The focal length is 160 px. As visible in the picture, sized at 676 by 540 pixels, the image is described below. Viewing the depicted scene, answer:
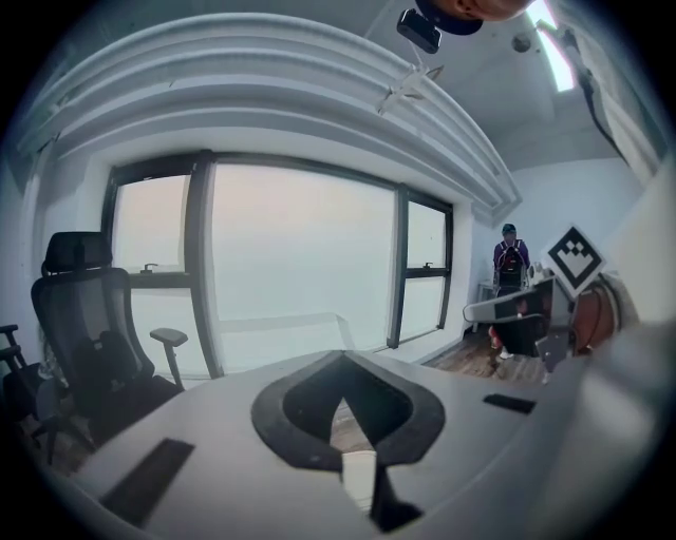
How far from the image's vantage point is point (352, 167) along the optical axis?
119.2cm

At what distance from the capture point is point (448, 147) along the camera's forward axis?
98.7 centimetres

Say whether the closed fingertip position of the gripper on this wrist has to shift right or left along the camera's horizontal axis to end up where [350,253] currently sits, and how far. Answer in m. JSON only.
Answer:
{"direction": "right", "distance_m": 0.084}

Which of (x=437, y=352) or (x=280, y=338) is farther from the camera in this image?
(x=437, y=352)

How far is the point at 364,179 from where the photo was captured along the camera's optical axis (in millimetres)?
1299

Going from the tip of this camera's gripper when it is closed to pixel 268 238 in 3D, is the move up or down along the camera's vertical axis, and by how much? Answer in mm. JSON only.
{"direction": "up", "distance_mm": 281}

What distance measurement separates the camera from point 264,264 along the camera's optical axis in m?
1.093

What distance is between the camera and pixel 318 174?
1.176m

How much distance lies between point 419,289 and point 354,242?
3.289 ft

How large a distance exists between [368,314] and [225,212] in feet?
4.819

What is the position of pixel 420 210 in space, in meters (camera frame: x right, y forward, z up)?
(0.906, 1.597, 0.666)

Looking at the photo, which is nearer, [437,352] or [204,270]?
[204,270]

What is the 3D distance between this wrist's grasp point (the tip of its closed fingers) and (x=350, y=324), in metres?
1.382

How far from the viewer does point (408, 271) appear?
1574 millimetres

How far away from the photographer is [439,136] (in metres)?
0.889

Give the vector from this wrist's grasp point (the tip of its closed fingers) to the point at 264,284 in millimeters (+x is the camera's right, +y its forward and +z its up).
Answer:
(-558, 994, -51)

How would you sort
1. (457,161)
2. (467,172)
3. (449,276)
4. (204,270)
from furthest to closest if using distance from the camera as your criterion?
(449,276), (467,172), (457,161), (204,270)

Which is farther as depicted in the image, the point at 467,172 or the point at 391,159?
the point at 467,172

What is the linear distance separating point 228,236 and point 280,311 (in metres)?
0.672

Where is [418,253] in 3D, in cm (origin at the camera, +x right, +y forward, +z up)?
(87.6, 164.4, 18.2)

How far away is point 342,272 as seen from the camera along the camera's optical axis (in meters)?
1.339

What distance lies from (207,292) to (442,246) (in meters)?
2.453

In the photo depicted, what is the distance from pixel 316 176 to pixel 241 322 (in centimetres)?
128.3

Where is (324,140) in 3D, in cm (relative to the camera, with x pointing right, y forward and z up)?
(-9.3, 84.8, 82.7)

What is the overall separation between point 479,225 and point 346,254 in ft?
6.399

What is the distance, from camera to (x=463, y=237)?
1.695m

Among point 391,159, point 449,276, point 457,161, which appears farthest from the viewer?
point 449,276
